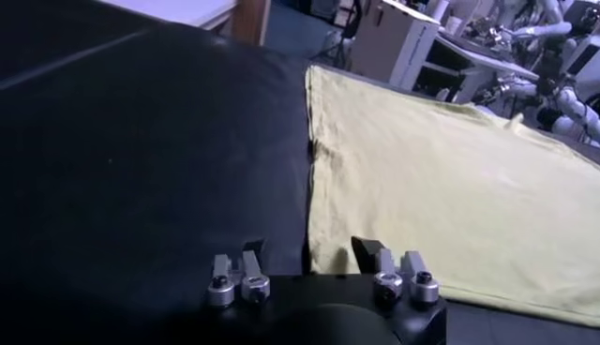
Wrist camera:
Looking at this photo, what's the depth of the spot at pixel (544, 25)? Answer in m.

2.287 metres

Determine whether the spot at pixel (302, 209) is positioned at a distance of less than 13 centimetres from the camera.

No

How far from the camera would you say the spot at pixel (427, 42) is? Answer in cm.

118.4 centimetres

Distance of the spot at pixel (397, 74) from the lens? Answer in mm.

1252 millimetres

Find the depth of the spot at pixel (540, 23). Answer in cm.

239.1 centimetres

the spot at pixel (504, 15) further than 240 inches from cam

No

